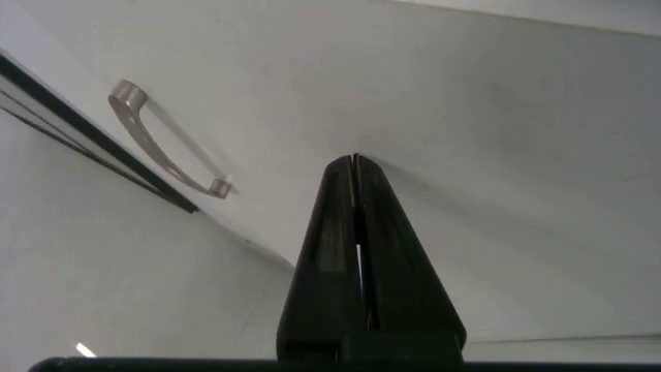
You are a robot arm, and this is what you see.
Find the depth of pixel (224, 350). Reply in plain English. It's about 83.9 cm away.
